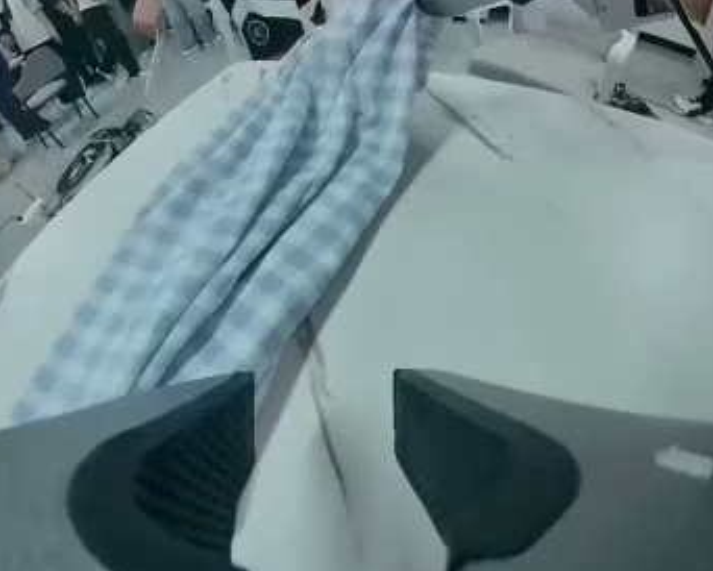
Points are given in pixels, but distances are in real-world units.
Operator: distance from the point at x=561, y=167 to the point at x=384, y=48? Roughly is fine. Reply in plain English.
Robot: Around 14 cm, point to point.
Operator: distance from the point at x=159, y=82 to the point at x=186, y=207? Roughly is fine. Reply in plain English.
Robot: Around 311 cm, point to point.
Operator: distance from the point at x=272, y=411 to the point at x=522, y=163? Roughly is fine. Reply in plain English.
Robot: Around 21 cm, point to point.
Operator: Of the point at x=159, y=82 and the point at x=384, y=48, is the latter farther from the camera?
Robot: No.
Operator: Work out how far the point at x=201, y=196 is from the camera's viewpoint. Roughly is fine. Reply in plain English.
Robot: Looks like 18 cm.
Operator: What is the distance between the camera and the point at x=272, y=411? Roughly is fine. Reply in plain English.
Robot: It's about 14 cm away.
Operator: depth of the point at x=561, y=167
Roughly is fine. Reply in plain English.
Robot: Maybe 19 cm.
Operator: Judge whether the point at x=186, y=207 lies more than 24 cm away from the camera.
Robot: No.
